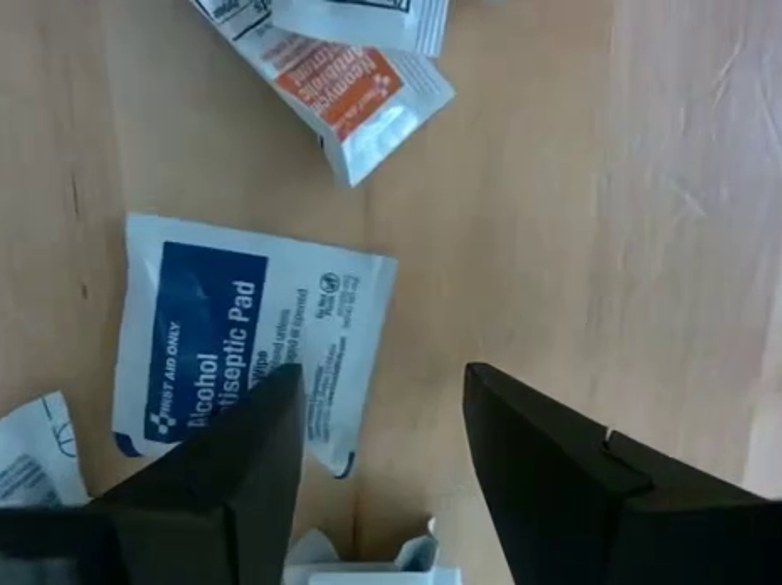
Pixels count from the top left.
**Question:** is the gripper right of the orange-printed packet located at (347, 76)
True or false?
**Answer:** True

**Question:** how much up/down does the arm need to go, in the tool frame, to face the orange-printed packet located at (347, 76) straight on
Tell me briefly.
**Answer:** Roughly 5.8 centimeters up.

